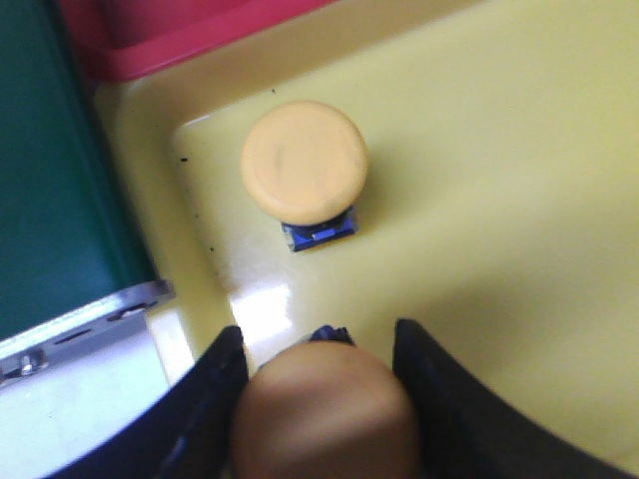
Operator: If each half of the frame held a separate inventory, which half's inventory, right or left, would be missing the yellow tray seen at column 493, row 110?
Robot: left
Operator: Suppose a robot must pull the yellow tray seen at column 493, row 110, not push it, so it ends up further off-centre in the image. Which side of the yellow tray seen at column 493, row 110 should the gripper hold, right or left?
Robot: right
